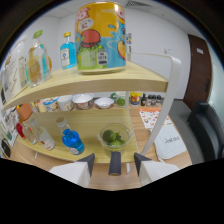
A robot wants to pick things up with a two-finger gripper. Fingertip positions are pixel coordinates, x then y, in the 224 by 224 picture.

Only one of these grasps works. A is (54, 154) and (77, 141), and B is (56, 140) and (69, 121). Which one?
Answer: B

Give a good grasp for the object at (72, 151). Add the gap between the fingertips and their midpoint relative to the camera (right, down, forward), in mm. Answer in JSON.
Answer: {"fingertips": [[54, 139], [80, 125]], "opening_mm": 60, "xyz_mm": [-84, 37, 146]}

